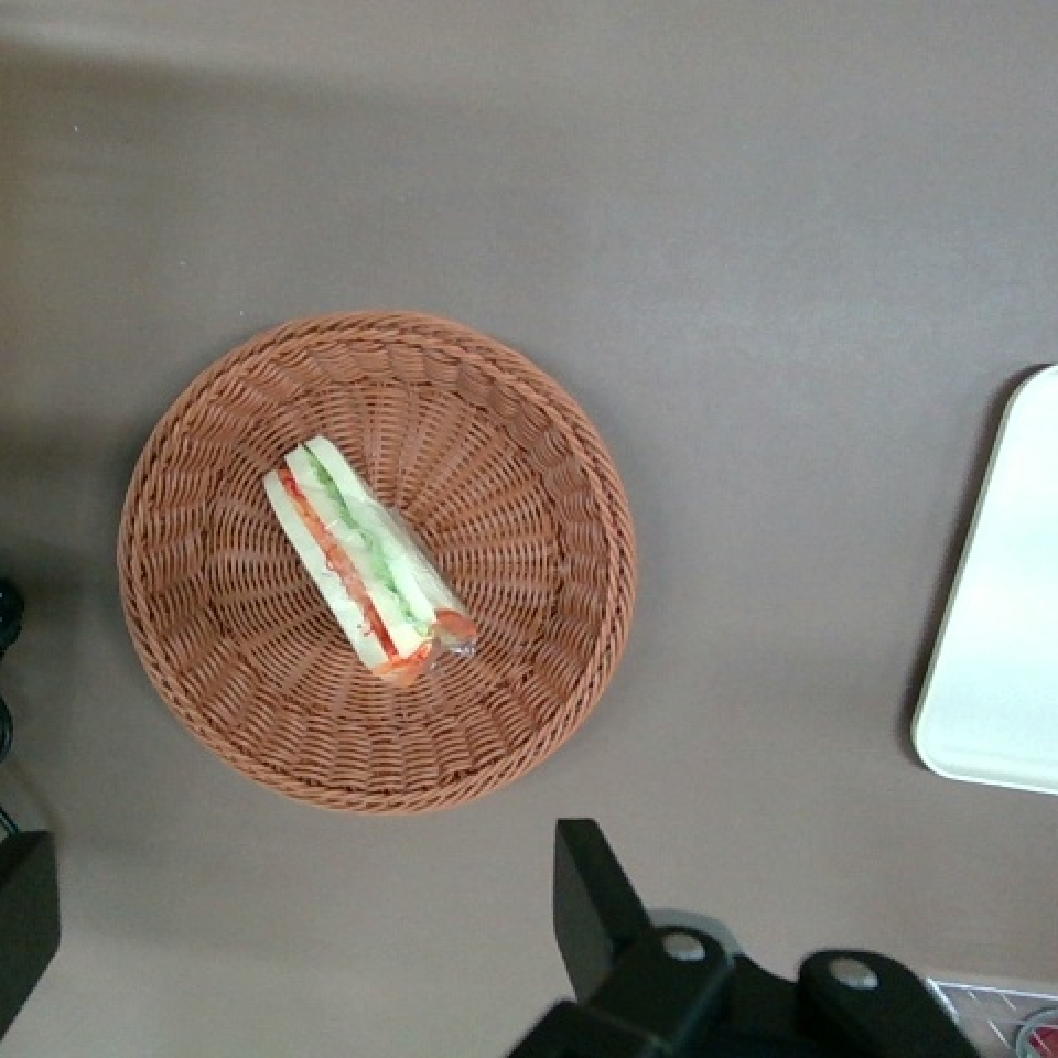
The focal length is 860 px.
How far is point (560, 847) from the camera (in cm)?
14.3
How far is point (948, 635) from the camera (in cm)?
52.9
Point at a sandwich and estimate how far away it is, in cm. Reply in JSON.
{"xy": [369, 556], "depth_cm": 43.6}
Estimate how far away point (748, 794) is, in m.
0.56
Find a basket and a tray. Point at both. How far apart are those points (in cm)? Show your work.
Basket: pixel (225, 708), depth ≈ 51.9 cm
Tray: pixel (1041, 598), depth ≈ 52.3 cm
Difference across the image ≈ 50.5 cm
Depth difference = 52.3 - 51.9 = 0.4 cm
Total distance = √(difference across the image² + depth difference²) = √(50.5² + 0.4²) = 50.5 cm
